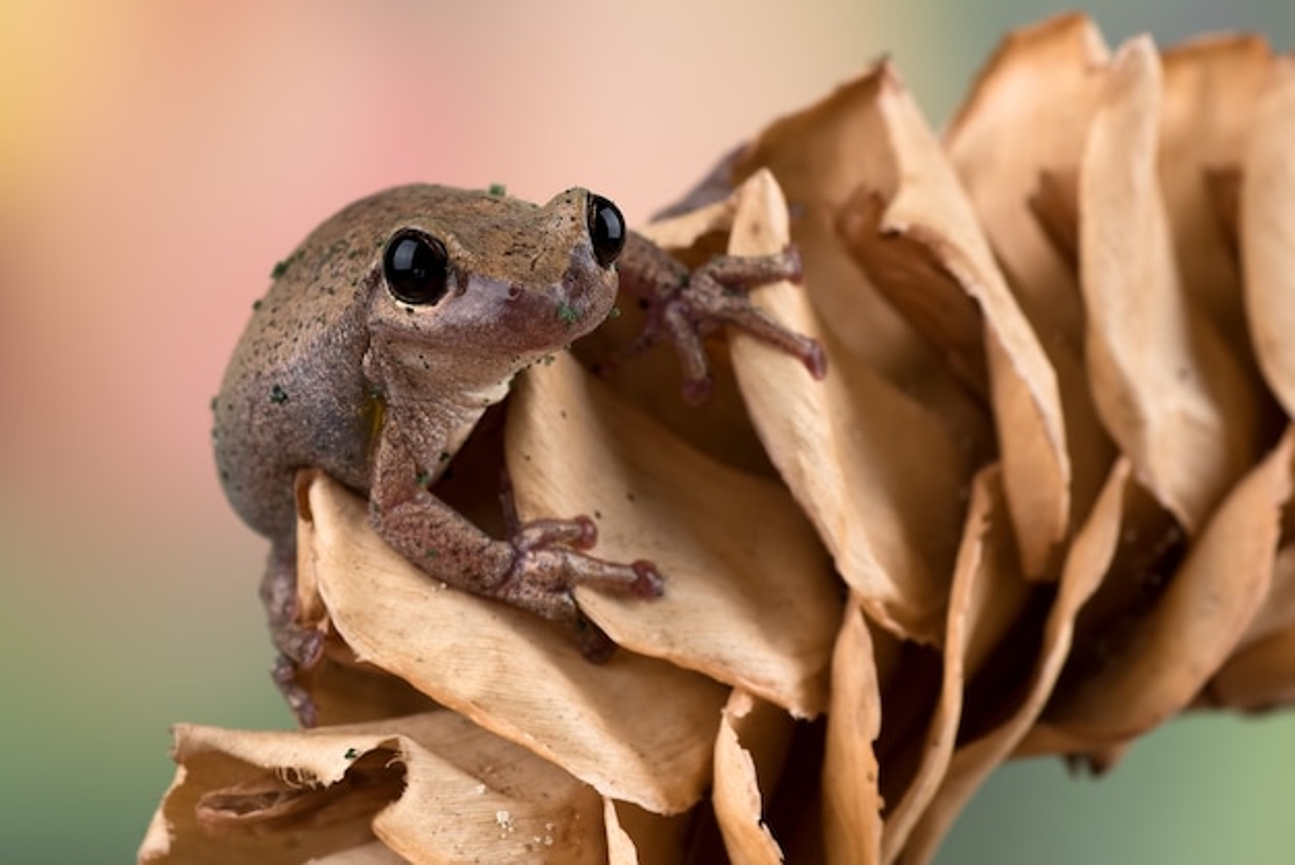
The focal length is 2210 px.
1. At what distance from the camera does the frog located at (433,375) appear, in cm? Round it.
13 centimeters
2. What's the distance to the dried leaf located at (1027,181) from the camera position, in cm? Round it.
14 centimeters
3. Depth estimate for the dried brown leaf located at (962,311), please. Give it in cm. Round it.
13 centimeters
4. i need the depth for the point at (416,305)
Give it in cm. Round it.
12 centimeters
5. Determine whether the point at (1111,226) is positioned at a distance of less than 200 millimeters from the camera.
yes
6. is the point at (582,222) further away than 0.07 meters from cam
yes
